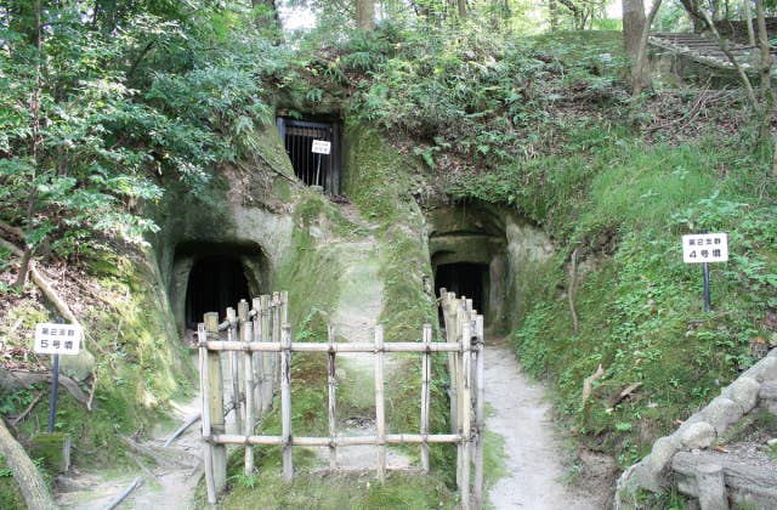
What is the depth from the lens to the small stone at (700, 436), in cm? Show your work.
Opposite edges: (680, 435), (716, 435)
Physical size across the view ≈ 29.4 cm
Size in the image = 716 − 680 = 36 px
Focal length ≈ 590 px
Depth = focal length × physical size ÷ size in the image = 590 × 29.4 ÷ 36 = 481.8 cm
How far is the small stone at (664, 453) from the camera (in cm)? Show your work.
Opposite edges: (673, 435), (651, 469)
Physical size across the view ≈ 33.5 cm
Size in the image = √((673 − 651)² + (469 − 435)²) = 40 px
Depth = focal length × physical size ÷ size in the image = 590 × 33.5 ÷ 40 = 494.1 cm
